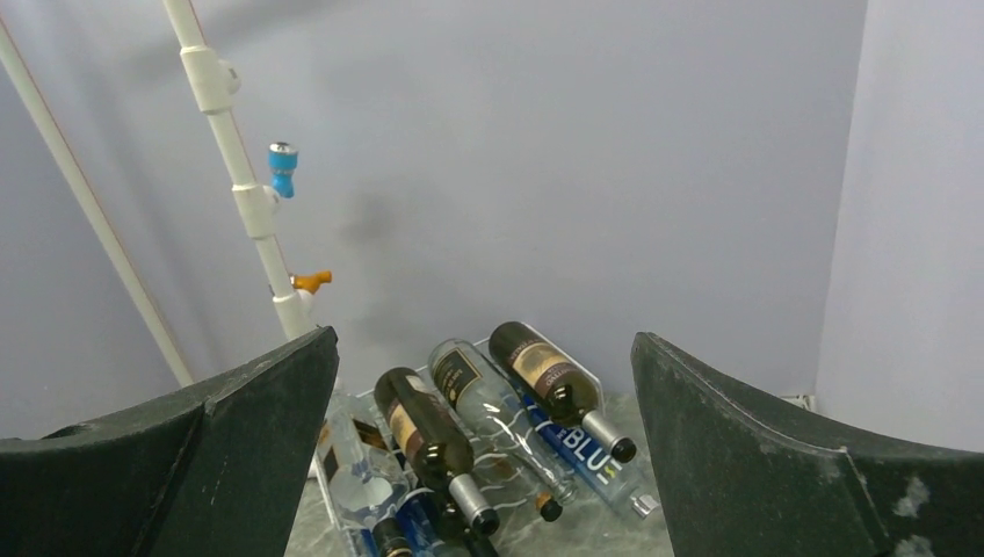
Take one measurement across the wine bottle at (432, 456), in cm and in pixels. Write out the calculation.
True span ≈ 7.1 cm
Opposite edges: (413, 470), (464, 436)
Span in pixels = √((464 − 413)² + (470 − 436)²) = 61 px
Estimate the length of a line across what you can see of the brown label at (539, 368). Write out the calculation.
True span ≈ 6.0 cm
Opposite edges: (526, 382), (557, 351)
Span in pixels = √((557 − 526)² + (382 − 351)²) = 44 px
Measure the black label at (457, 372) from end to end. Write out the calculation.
True span ≈ 5.9 cm
Opposite edges: (439, 391), (469, 361)
Span in pixels = √((469 − 439)² + (391 − 361)²) = 42 px
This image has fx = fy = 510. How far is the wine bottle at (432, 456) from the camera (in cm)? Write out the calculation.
Distance from the camera = focal length × true span / span in pixels = 510 × 7.1 / 61 = 59.4 cm
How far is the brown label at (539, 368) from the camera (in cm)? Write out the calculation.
Distance from the camera = focal length × true span / span in pixels = 510 × 6.0 / 44 = 69.5 cm
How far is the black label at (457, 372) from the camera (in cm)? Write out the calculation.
Distance from the camera = focal length × true span / span in pixels = 510 × 5.9 / 42 = 71.6 cm
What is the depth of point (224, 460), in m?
0.090
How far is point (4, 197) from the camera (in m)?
0.756
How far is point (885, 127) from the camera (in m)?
0.532
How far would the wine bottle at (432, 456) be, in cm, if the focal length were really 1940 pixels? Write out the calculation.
Distance from the camera = focal length × true span / span in pixels = 1940 × 7.1 / 61 = 225.8 cm
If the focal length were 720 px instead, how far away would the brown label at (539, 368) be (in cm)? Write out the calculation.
Distance from the camera = focal length × true span / span in pixels = 720 × 6.0 / 44 = 98.2 cm
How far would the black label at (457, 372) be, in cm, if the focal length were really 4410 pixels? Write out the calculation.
Distance from the camera = focal length × true span / span in pixels = 4410 × 5.9 / 42 = 619.5 cm
